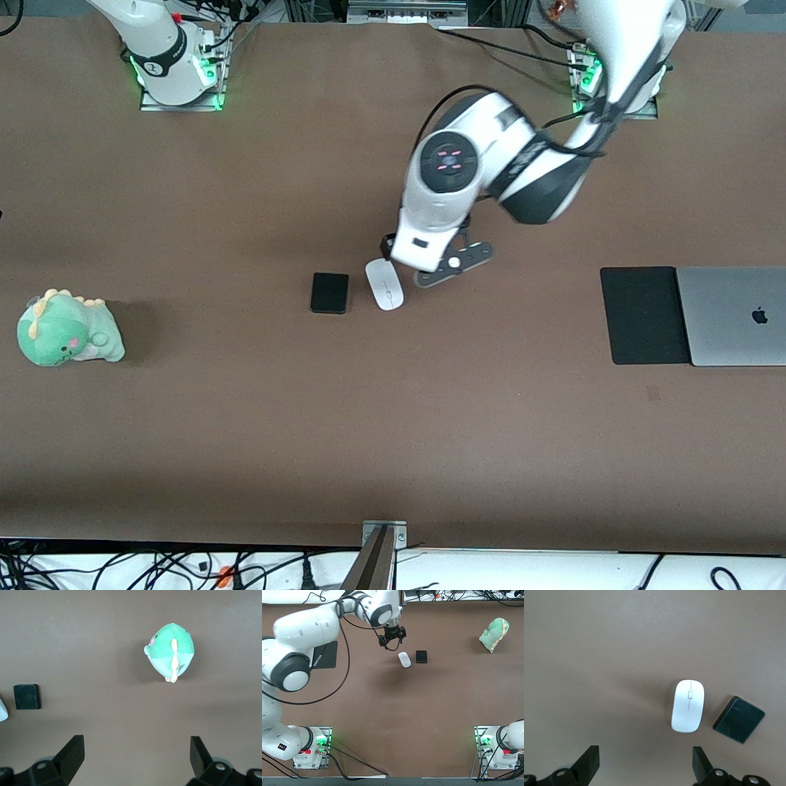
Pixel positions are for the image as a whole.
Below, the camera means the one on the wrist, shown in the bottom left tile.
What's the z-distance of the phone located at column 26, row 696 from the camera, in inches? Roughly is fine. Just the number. 23
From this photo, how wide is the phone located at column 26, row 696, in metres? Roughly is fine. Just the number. 0.08
